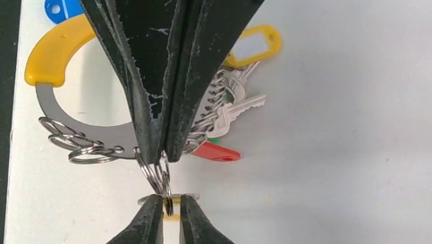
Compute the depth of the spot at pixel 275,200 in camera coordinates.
about 25.9cm
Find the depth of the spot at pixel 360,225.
about 27.5cm
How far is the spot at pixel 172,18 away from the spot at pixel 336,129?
about 21.6cm
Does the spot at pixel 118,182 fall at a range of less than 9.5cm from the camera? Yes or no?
no
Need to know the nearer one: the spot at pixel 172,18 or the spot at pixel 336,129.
the spot at pixel 172,18
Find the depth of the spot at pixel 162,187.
about 14.9cm
